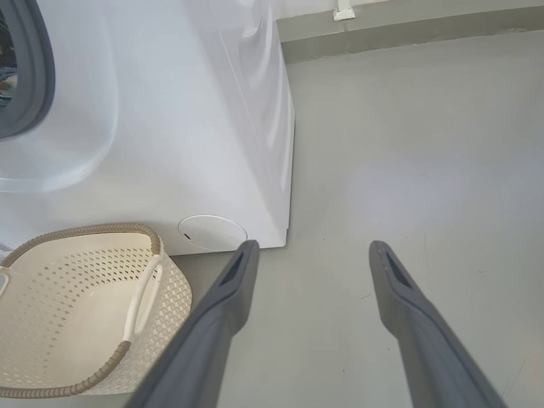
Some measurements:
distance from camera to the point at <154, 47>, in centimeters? 23.3
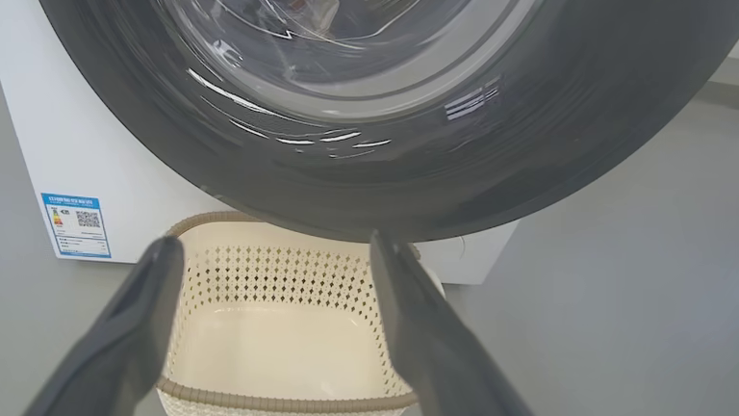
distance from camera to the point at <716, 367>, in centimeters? 68.6
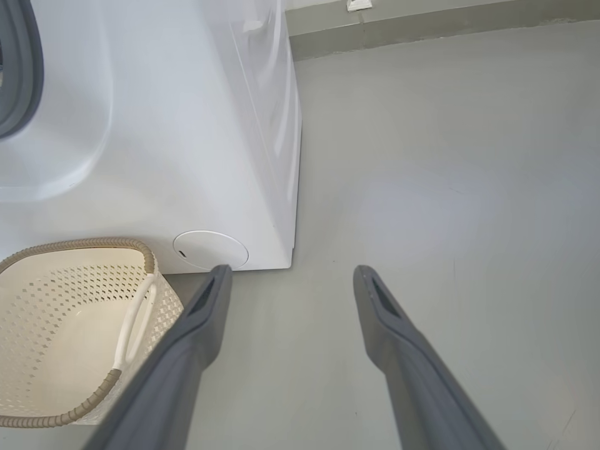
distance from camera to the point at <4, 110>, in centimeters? 26.6
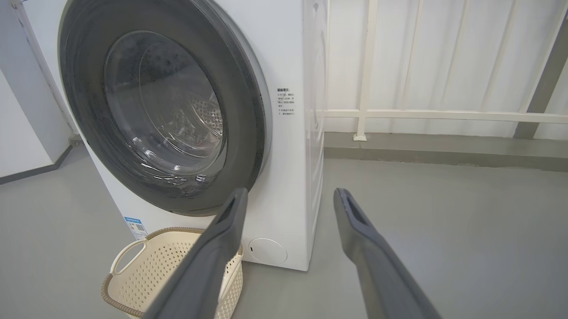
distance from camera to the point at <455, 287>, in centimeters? 51.5
